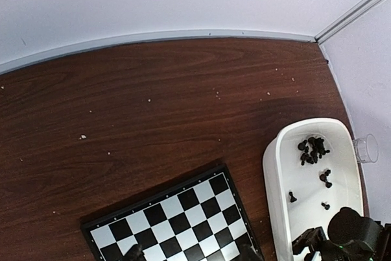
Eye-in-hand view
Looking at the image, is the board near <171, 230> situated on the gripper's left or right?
Going by the photo, left.
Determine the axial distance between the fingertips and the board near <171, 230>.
Roughly 195 mm.
